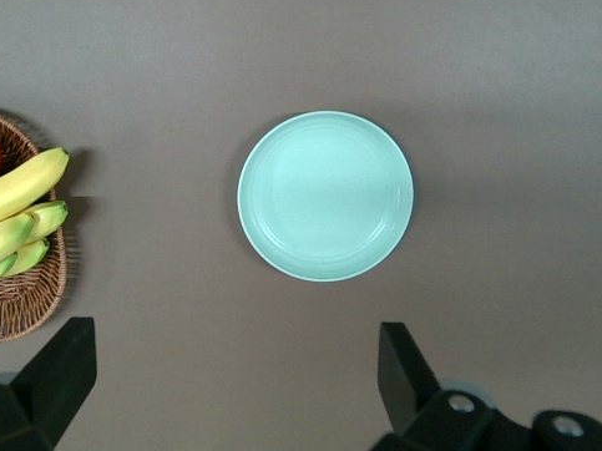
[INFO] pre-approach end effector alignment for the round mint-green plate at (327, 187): 7.8 centimeters to the right, 0.4 centimeters up
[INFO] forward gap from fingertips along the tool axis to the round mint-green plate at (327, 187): 40.1 centimeters
